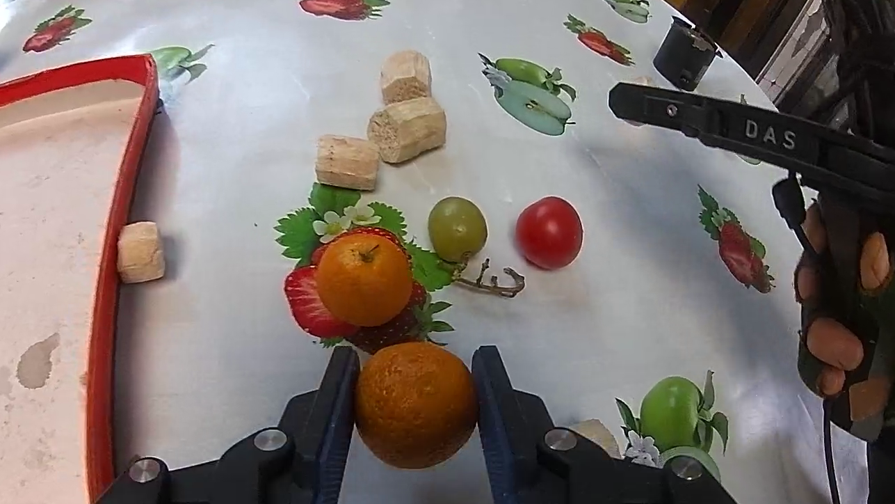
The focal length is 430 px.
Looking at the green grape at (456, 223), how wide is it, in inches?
1.0 inches

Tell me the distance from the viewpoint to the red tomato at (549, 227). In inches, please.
7.2 inches

